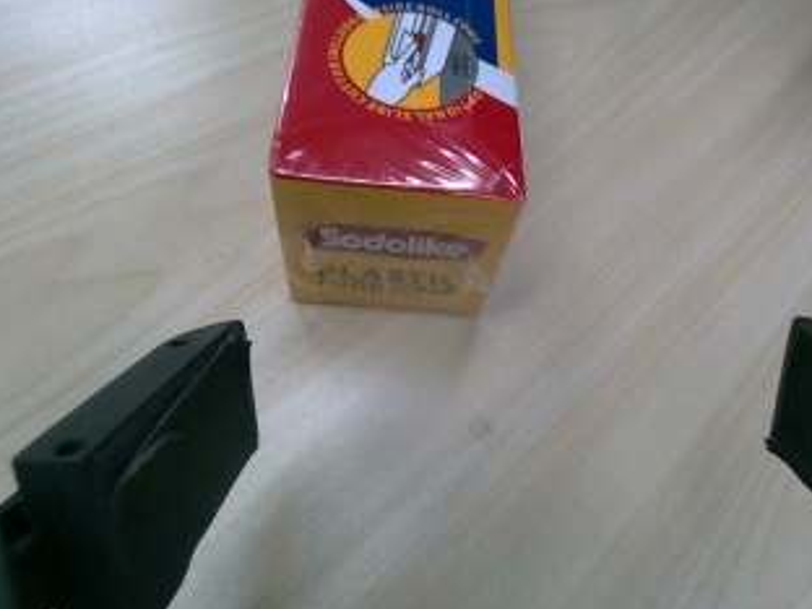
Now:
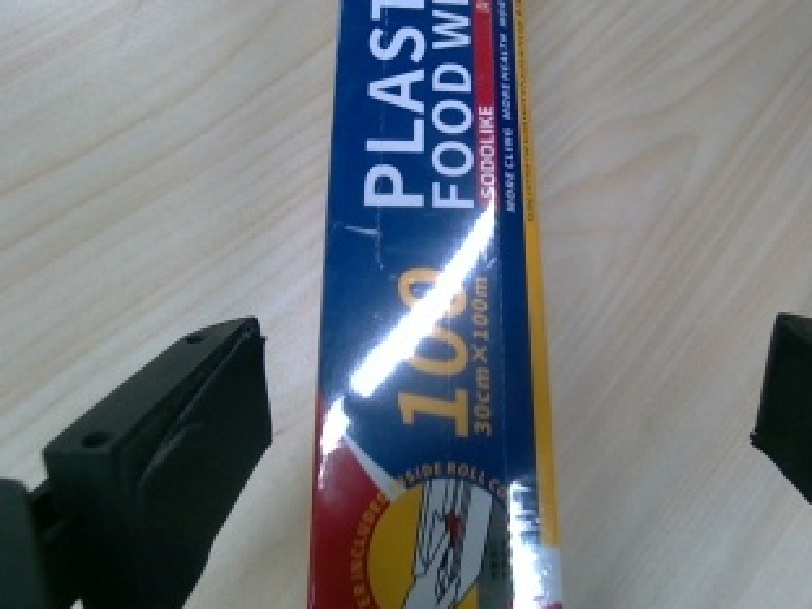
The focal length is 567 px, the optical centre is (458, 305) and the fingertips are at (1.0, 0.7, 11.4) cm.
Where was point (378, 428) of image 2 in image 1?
out of view
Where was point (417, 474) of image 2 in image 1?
[391, 7]
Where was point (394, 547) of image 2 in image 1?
[367, 45]
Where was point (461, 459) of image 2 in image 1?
[430, 3]
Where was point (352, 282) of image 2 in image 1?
out of view
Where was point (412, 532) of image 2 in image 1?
[384, 39]
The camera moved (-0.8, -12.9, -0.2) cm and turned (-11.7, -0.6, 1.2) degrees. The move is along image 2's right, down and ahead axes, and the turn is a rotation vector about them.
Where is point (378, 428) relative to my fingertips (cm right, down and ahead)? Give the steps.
Same point in image 1: out of view, so can't triangulate
Depth by eye: about 11.5 cm
Right of the camera = (x - centre x) * depth / focal length = (378 - 458) * 11.5 / 567 = -1.6 cm
Down from the camera = (y - centre y) * depth / focal length = (428 - 305) * 11.5 / 567 = 2.5 cm
Offset = (right, down, depth) - fingertips = (-1.6, 2.5, 11.5) - (1.0, 0.7, 11.4) = (-2.6, 1.8, 0.1) cm
Is that point where the fingertips would close? maybe
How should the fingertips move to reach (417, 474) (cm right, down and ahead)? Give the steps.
Same point in image 1: (391, 7)
Lens distortion: small
With the camera's turn undone = (391, 7) rotated by (11.7, 0.6, -1.2) degrees = (379, -159)
Disparity in y = -159 - 474 = -633 px
Pixels from centre = -159 - 305 = -464 px
Depth = (focal length * move down - pixels from centre * move ahead) / disparity = (567 * (-12.9) - (-464) * (-0.2)) / (-633) = (-7314.3 - 92.8) / (-633) = -7407.1 / (-633) = 11.7 cm
Right of the camera = (x - centre x) * depth / focal length = (417 - 458) * 11.7 / 567 = -0.8 cm
Down from the camera = (y - centre y) * depth / focal length = (474 - 305) * 11.7 / 567 = 3.5 cm
Offset = (right, down, depth) - fingertips = (-0.8, 3.5, 11.7) - (1.0, 0.7, 11.4) = (-1.8, 2.8, 0.3) cm
Is that point where the fingertips would close? no
